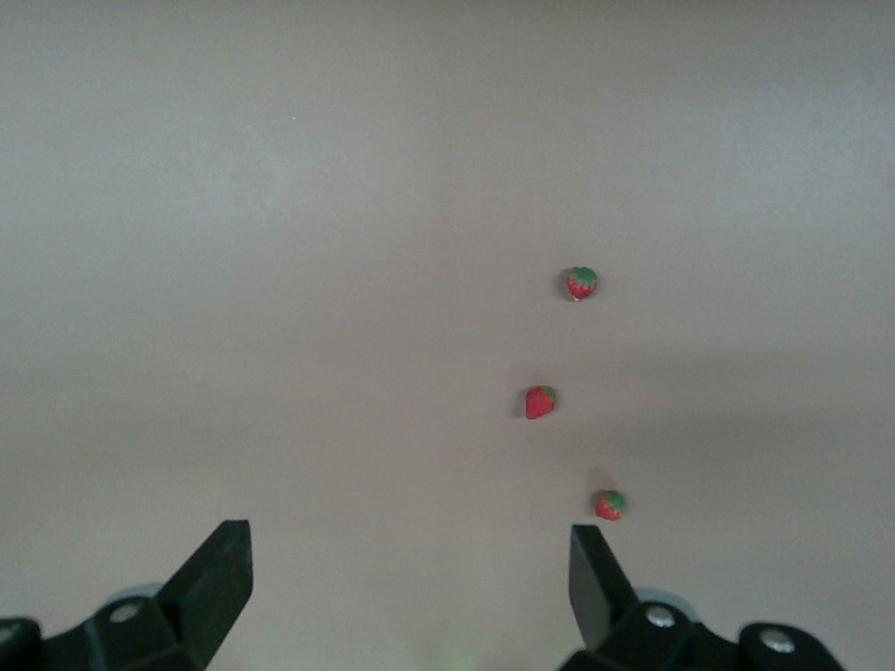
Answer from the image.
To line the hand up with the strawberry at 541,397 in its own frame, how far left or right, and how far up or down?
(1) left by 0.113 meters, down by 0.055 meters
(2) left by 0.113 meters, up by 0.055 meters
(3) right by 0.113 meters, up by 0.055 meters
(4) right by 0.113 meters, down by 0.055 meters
4
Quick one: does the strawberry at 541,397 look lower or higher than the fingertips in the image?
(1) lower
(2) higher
2
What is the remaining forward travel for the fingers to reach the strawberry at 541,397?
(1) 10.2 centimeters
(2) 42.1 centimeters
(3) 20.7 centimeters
2
